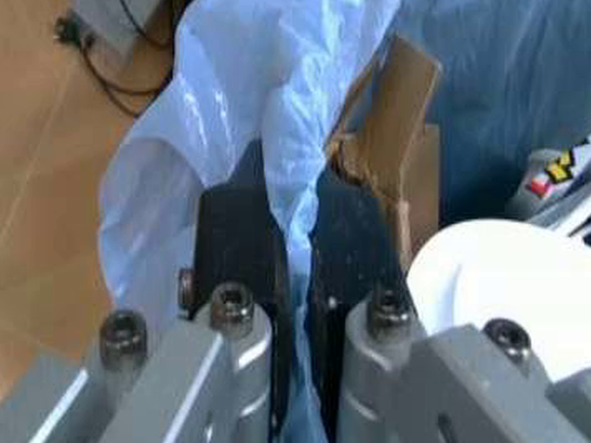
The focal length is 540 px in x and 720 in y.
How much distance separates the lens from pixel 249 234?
104 millimetres

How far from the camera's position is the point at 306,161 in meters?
0.108

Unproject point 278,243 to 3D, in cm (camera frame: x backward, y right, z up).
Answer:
(-10.3, -0.4, -0.3)

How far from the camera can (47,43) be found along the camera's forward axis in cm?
95.0

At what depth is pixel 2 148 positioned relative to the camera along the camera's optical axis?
0.851m

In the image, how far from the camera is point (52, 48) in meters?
0.952

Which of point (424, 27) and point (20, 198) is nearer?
point (424, 27)

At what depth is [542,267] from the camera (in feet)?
0.445

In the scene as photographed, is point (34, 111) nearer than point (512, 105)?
No

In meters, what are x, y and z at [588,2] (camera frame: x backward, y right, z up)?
(-0.172, 0.089, 0.051)

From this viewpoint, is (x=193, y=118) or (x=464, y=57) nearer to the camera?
(x=193, y=118)

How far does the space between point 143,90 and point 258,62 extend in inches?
37.94

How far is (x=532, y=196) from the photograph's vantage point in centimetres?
17.9

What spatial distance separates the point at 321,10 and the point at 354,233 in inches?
1.41

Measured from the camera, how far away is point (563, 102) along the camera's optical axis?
191 mm

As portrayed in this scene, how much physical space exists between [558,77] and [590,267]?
66 mm

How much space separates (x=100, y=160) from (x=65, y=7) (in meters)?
0.256
